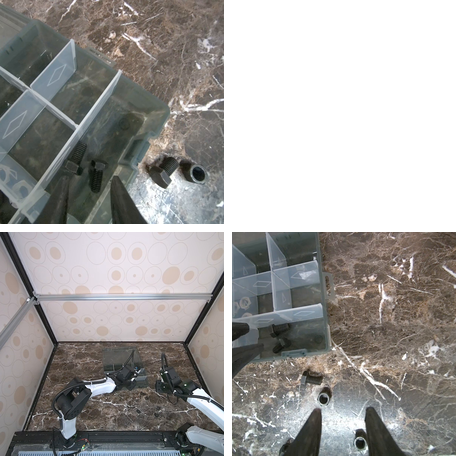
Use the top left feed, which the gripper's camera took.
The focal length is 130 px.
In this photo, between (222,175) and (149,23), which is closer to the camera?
(222,175)

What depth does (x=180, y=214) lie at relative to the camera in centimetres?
16.4

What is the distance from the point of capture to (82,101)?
0.18m

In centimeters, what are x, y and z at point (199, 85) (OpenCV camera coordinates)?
(13.0, -3.9, 22.1)

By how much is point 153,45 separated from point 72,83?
0.499ft

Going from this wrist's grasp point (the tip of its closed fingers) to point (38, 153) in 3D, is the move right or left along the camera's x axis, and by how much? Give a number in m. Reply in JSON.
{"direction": "left", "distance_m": 0.077}

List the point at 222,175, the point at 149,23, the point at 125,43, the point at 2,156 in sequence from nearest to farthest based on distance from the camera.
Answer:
the point at 2,156 → the point at 222,175 → the point at 125,43 → the point at 149,23

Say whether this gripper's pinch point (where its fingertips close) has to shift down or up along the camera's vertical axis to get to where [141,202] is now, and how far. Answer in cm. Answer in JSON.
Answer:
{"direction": "down", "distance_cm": 5.1}

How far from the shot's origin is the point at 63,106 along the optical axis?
17.0 centimetres

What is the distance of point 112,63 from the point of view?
0.15m

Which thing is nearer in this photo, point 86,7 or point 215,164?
point 215,164

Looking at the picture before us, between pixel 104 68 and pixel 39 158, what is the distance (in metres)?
0.13

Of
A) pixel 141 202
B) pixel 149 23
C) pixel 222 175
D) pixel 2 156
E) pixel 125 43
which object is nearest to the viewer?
pixel 2 156

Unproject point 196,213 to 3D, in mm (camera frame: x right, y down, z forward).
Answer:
(96, 111, 168)

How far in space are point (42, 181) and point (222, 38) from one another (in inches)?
13.44

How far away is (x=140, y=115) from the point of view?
7.32 inches

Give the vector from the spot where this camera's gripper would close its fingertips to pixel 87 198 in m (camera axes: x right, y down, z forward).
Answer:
(-0.012, 0.046, 0.052)

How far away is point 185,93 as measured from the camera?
0.696 ft

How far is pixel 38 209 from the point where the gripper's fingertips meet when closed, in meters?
0.05

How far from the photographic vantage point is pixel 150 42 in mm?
230

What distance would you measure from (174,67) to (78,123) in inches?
6.82

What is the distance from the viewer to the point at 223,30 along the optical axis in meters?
0.26

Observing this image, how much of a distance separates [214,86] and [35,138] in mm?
274

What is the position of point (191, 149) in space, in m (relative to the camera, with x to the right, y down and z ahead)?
(0.103, 0.046, 0.189)

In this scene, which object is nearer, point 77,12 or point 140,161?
point 140,161

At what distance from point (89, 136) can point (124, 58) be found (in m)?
0.13

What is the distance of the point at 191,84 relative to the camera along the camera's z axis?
0.718ft
